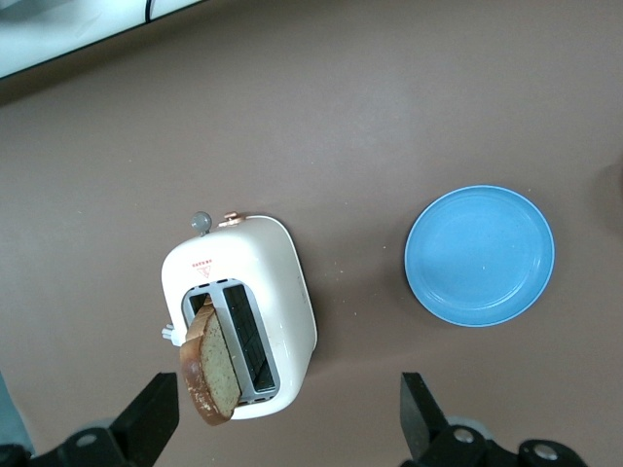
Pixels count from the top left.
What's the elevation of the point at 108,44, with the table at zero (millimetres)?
0
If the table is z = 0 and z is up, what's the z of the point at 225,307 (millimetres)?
159
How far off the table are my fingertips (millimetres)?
400
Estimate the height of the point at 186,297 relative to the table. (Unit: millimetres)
162
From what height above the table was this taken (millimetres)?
549
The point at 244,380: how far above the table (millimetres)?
159
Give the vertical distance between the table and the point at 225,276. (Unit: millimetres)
162
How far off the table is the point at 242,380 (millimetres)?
160
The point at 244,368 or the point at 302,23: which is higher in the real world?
point at 244,368
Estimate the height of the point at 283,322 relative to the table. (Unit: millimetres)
152
